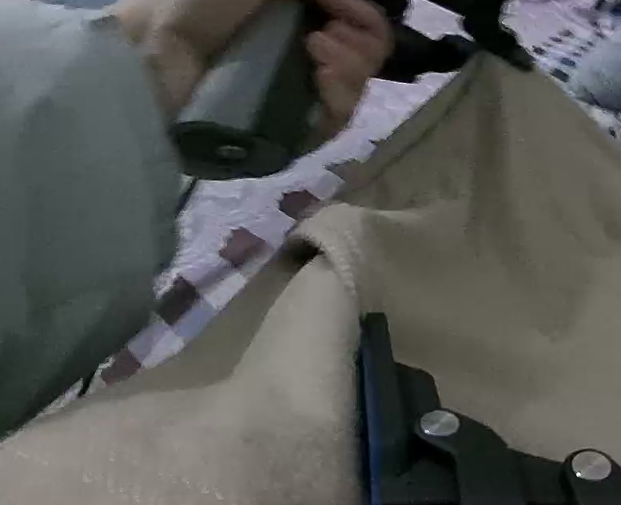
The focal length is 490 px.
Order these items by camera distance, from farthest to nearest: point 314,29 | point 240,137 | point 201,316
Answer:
point 201,316, point 314,29, point 240,137

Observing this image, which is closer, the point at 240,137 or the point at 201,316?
the point at 240,137

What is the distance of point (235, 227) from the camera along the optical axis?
28.3cm

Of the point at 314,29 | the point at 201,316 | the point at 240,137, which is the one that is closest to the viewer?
the point at 240,137

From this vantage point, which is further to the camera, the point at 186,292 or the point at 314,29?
the point at 186,292

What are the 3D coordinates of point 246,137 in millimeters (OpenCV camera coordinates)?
(-17, -30, 128)

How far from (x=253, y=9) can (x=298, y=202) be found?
15.5cm

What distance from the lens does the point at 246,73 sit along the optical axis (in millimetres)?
134

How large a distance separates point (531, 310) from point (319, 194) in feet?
0.49

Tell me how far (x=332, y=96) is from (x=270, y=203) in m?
0.15

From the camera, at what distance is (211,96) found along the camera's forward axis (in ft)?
0.42

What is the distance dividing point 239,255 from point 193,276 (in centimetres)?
2.8

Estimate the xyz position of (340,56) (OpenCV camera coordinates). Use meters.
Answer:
(0.010, -0.066, 0.156)

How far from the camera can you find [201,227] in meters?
0.28

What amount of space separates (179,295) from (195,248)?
0.105 feet

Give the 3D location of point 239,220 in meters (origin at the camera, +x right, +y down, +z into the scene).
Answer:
(-0.042, -0.018, 0.286)

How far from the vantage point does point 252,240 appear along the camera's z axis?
27.7cm

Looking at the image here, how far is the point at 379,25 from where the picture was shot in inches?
6.70

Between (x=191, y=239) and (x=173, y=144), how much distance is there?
0.508 ft

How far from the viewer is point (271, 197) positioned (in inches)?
11.78

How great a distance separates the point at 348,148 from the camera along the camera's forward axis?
33.9 centimetres

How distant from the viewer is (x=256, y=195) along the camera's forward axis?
11.81 inches
